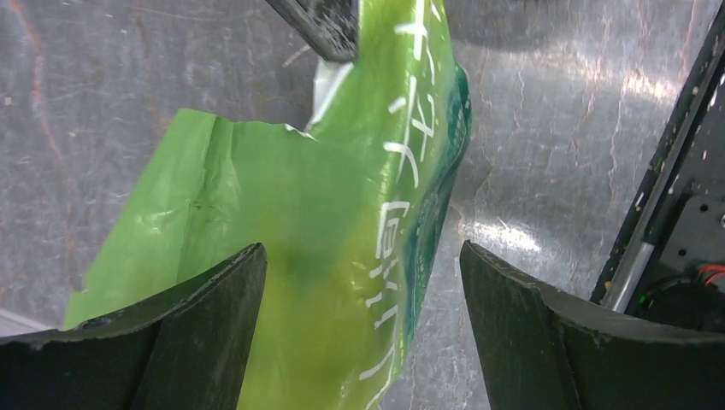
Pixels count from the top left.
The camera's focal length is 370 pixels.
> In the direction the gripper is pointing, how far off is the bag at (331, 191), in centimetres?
Roughly 1.6 centimetres.
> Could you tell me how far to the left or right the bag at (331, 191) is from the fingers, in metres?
Should be 0.013 metres left.
